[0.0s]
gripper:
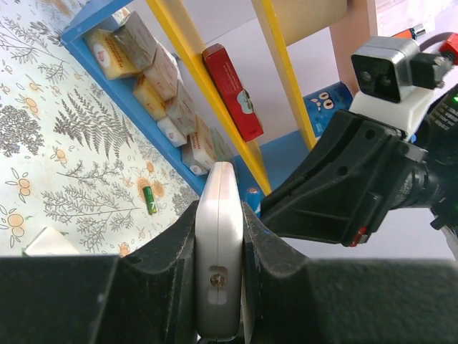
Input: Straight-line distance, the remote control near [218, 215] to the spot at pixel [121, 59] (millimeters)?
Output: 425
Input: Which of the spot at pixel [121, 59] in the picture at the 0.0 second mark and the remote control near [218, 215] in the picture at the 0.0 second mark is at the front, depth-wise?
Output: remote control near [218, 215] in the picture at the 0.0 second mark
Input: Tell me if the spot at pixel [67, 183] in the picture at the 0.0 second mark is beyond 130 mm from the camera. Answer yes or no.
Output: Yes
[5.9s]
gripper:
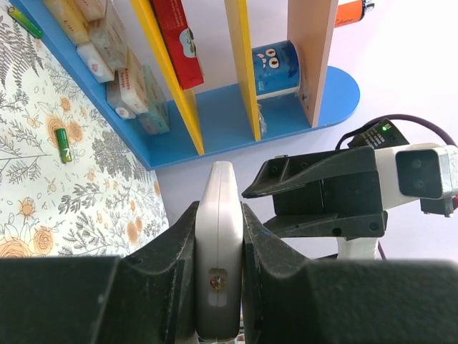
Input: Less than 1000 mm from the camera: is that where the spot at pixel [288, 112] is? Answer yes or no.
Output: Yes
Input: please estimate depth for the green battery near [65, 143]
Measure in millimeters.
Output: 352
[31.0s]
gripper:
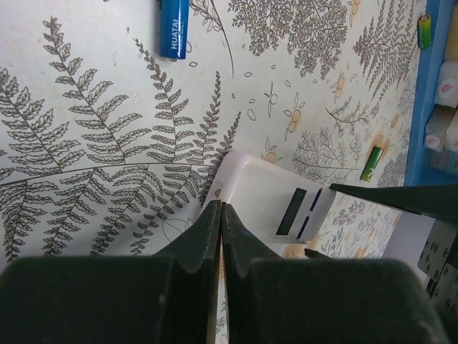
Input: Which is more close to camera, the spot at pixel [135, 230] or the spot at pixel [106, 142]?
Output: spot at pixel [106, 142]
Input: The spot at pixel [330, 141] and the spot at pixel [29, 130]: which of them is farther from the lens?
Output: spot at pixel [330, 141]
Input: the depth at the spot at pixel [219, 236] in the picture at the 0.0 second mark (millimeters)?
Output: 90
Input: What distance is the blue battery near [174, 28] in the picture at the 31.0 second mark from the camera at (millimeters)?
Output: 104
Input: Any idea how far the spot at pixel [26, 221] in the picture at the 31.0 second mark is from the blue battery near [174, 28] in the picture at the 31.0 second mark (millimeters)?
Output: 89
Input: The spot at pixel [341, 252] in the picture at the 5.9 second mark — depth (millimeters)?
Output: 465
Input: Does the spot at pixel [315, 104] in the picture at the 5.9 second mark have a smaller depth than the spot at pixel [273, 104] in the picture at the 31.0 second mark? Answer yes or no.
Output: No
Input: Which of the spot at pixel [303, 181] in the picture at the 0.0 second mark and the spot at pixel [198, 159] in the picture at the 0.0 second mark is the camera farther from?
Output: spot at pixel [198, 159] in the picture at the 0.0 second mark
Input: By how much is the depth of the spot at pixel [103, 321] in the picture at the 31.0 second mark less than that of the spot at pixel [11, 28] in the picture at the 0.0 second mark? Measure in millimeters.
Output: 276
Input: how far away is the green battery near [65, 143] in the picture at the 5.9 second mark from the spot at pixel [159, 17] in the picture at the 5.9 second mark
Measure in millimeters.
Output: 233
